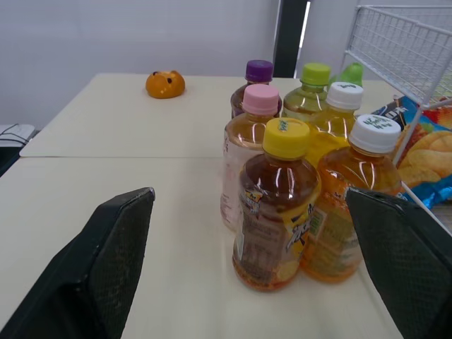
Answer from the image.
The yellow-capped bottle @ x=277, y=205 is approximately 5.5 cm in width.
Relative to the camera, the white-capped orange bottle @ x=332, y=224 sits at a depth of 21.7 cm.
